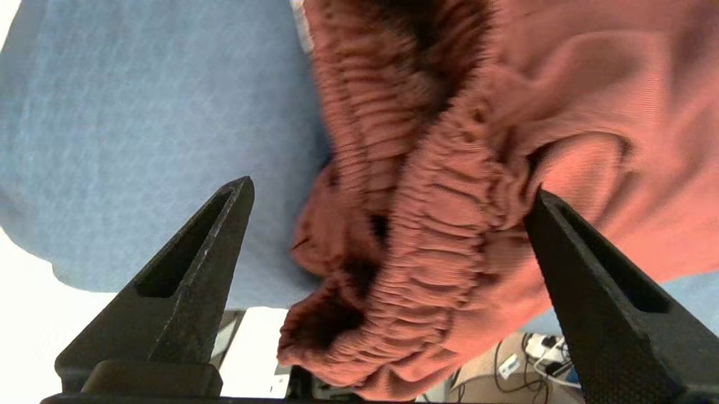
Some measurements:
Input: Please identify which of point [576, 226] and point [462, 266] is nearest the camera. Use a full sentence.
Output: Looking at point [576, 226] and point [462, 266], the camera sits closer to point [576, 226].
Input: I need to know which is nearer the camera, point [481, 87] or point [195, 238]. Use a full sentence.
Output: Of point [481, 87] and point [195, 238], nearest the camera position is point [195, 238].
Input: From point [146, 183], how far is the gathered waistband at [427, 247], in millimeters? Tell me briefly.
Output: Straight-line distance, point [146, 183] to the gathered waistband at [427, 247]: 119 mm.
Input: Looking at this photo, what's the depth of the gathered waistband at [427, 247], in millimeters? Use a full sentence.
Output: The estimated depth of the gathered waistband at [427, 247] from the camera is 115 mm.
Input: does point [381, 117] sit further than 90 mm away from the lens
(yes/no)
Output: Yes
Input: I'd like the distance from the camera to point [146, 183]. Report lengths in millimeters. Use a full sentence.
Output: The estimated depth of point [146, 183] from the camera is 153 mm.
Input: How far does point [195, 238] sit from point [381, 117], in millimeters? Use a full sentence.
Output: Measured in 3D, the distance from point [381, 117] to point [195, 238] is 76 mm.
